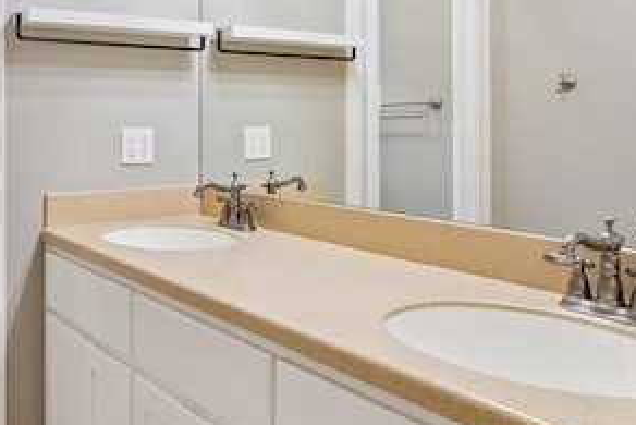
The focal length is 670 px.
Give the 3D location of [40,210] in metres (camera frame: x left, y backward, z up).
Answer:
(0.81, -1.87, 0.00)

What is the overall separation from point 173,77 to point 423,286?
1.15m

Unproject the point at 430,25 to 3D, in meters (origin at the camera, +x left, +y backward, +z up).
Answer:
(-0.26, -1.61, 0.45)

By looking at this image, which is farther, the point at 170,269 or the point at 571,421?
the point at 170,269

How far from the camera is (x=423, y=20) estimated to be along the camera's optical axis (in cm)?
162

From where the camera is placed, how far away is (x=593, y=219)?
4.29ft

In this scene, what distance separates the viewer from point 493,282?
1.41m

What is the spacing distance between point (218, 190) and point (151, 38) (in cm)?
53

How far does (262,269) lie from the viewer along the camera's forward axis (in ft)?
4.72

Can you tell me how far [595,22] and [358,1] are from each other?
670mm

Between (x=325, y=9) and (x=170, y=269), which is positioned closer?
(x=170, y=269)

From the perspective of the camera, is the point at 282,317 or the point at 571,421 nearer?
the point at 571,421

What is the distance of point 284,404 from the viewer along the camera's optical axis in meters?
1.07

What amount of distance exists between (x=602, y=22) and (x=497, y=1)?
0.23m

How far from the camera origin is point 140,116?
2039mm

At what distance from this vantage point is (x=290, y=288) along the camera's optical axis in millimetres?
1276

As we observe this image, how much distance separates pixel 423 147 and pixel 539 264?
0.40m

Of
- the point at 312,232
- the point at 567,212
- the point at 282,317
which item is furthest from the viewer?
the point at 312,232

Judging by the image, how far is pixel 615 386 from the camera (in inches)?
43.9

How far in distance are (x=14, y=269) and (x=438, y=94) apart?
1244mm

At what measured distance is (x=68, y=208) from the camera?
6.25 feet

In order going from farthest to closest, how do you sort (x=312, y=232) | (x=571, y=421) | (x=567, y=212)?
(x=312, y=232)
(x=567, y=212)
(x=571, y=421)

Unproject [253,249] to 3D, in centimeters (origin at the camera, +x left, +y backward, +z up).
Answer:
(17, -168, -9)
